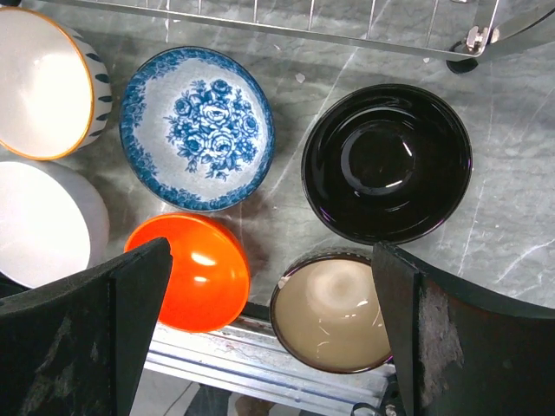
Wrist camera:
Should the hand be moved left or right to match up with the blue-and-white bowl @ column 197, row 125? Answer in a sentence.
The blue-and-white bowl @ column 197, row 125 is positioned to the gripper's left.
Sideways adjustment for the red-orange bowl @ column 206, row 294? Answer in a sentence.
Compared with the fingertips, the red-orange bowl @ column 206, row 294 sits off to the side by 69 millimeters to the left.
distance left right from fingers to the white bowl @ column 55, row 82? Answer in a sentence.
In the left-right direction, the white bowl @ column 55, row 82 is displaced from the claw by 201 millimeters to the left.
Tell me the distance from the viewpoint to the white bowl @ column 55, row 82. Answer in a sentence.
From the lens, the white bowl @ column 55, row 82 is about 300 millimeters away.
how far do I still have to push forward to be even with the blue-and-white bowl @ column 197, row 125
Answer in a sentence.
The blue-and-white bowl @ column 197, row 125 lies ahead of the gripper tips, along the gripper axis, by 157 millimeters.
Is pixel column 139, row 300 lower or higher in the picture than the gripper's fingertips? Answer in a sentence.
Pixel column 139, row 300 is lower in the picture.
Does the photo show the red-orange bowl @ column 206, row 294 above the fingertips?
No.
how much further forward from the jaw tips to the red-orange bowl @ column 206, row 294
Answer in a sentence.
The along-axis distance from the fingertips to the red-orange bowl @ column 206, row 294 works out to 55 millimeters.
